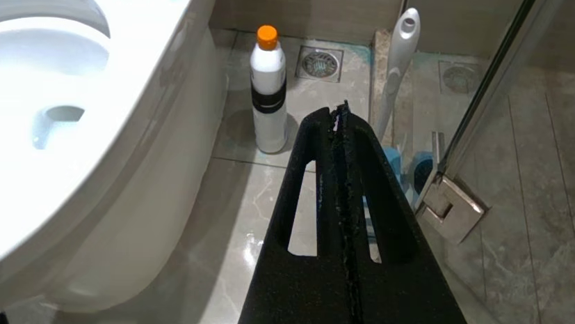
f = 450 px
Tell me how far into the scene point [564, 136] sits, measured from the camera.

0.337m

Tell me how far into the scene point [234, 67] sits, measured from the camera.

1.001m

Tell me how far into the scene point [220, 126] sits, measured from the camera.

0.910m

Tell me how far into the scene the orange cap at pixel [268, 37] sits, measured from the camera.

0.674m

Tell me how far into the scene point [245, 239] sits, measured from the camera.

0.789m

Tell me how far into the scene point [150, 63] sits, measured from the camera.

0.460m

Checking: how far is point [258, 70] from my camera right now?

0.698m

